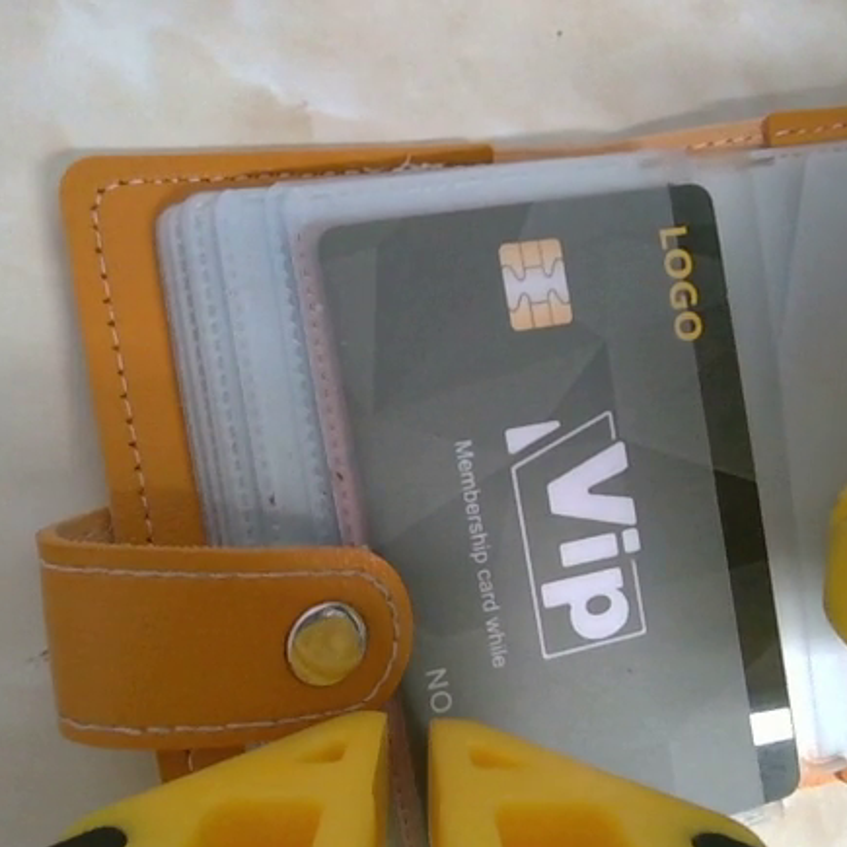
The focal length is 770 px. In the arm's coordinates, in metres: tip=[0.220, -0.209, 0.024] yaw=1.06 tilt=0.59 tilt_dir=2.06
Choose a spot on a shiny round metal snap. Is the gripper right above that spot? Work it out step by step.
Shiny round metal snap: at (328, 641)
Where the gripper would land: (410, 753)
Offset right in the image ≈ -0.012 m
Offset up in the image ≈ 0.015 m
Image right, in the arm's axes = (cos(yaw), sin(yaw)) = (cos(1.06), sin(1.06)) = (0.489, 0.872)
Image up, in the arm's axes = (-sin(yaw), cos(yaw)) = (-0.872, 0.489)
Move = offset right × image right + offset up × image up = -0.012 × (0.489, 0.872) + 0.015 × (-0.872, 0.489) = (-0.019, -0.003) m
Goal = tip + move = (0.220, -0.209) + (-0.019, -0.003) = (0.201, -0.212) m
Distance to move = √((-0.019)² + (-0.003)²) = 0.019 m
Lined up (within 0.02 m)? 0.019 < 0.02, so yes
